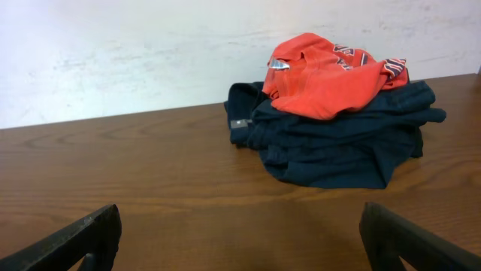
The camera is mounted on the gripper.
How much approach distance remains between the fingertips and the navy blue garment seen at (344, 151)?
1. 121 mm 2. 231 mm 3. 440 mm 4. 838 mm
2. 231 mm
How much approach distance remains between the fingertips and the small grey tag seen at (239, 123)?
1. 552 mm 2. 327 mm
2. 327 mm
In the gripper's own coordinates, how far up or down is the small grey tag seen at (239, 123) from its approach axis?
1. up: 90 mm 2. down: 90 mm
2. down: 90 mm
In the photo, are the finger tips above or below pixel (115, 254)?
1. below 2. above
2. above
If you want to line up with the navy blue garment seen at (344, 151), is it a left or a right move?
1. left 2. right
2. right
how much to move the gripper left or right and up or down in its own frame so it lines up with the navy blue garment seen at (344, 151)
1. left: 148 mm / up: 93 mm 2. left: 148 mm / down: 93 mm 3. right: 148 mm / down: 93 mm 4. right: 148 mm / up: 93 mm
3. right: 148 mm / down: 93 mm
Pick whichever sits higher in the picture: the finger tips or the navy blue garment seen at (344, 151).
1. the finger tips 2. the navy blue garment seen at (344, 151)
2. the navy blue garment seen at (344, 151)
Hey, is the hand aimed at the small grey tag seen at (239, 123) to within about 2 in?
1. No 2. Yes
1. No
